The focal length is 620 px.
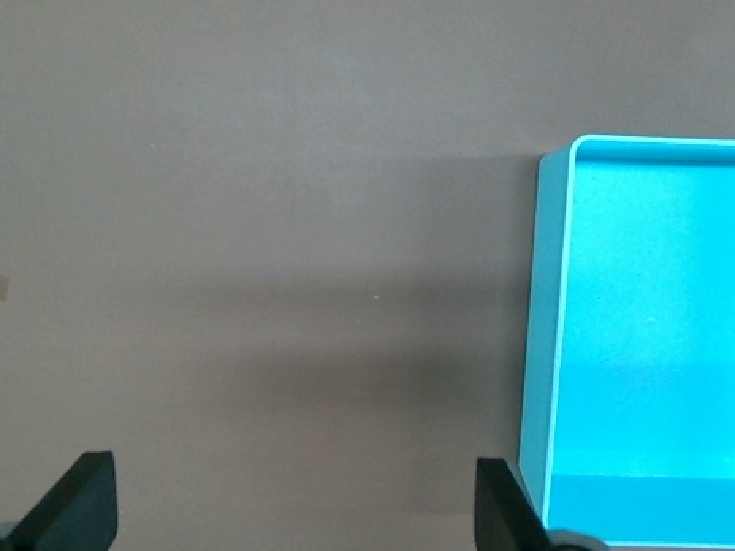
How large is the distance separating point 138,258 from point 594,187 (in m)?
0.417

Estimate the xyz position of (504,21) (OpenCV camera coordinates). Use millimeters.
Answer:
(120, -223, 530)

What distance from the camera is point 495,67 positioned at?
1.758 ft

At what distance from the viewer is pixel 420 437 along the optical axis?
0.585 m

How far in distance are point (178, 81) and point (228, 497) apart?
1.279 feet

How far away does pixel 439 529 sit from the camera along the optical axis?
600mm

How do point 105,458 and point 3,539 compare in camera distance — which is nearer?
point 3,539

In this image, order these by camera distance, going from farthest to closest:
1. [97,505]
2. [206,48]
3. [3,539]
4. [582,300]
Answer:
[582,300] > [206,48] > [97,505] > [3,539]

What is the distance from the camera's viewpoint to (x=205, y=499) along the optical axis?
0.587 meters

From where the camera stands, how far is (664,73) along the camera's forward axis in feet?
1.778

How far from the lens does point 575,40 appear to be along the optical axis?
21.06 inches

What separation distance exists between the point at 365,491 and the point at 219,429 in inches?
5.91

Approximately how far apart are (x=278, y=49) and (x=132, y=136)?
0.151 metres

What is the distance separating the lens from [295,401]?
0.575 meters

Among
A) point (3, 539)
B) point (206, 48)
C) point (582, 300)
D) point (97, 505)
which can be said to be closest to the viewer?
point (3, 539)

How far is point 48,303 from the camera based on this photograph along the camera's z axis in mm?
553

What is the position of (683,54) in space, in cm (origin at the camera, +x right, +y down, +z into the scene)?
(27.8, -19.5, 54.0)

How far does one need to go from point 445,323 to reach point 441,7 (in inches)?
11.08

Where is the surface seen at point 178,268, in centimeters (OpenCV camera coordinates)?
(-17.3, -0.7, 55.2)

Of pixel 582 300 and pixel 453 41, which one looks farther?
pixel 582 300

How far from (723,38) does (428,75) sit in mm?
261

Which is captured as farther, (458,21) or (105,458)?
(458,21)

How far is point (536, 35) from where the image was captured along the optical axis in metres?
0.533
